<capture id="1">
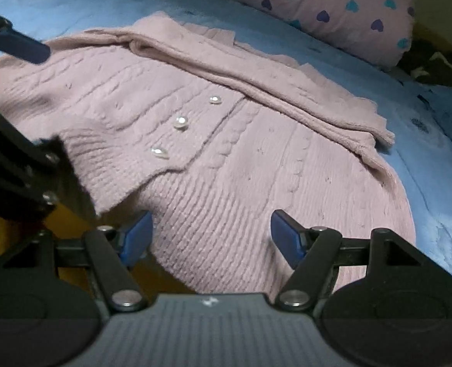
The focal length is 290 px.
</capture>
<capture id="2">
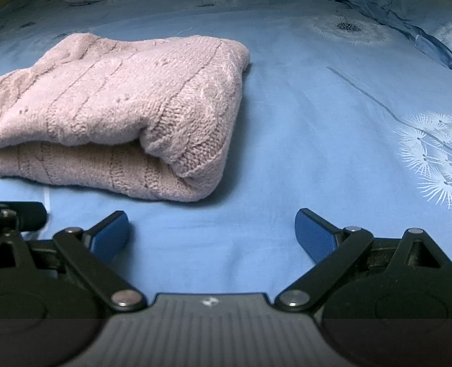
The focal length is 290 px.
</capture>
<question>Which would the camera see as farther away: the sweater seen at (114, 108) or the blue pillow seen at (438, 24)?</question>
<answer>That would be the blue pillow.</answer>
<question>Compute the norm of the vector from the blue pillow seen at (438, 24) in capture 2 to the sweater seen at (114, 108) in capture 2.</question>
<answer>~22.5 inches</answer>
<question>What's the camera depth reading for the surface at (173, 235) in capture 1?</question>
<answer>I'd say 6.0 inches.</answer>
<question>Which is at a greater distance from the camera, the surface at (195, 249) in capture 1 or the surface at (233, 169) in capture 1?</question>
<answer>That's the surface at (233, 169) in capture 1.</answer>
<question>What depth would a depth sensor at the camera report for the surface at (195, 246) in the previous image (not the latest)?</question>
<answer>Approximately 6.2 inches.</answer>
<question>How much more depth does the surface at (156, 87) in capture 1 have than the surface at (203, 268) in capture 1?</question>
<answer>Depth difference is 5.1 inches.</answer>
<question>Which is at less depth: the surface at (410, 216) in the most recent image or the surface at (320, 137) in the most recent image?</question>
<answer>The nearer one is the surface at (410, 216) in the most recent image.</answer>
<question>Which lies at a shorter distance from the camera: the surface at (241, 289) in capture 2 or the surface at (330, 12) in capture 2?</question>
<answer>Going with the surface at (241, 289) in capture 2.</answer>
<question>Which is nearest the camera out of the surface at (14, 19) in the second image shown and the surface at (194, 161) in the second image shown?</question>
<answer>Should be the surface at (194, 161) in the second image shown.</answer>
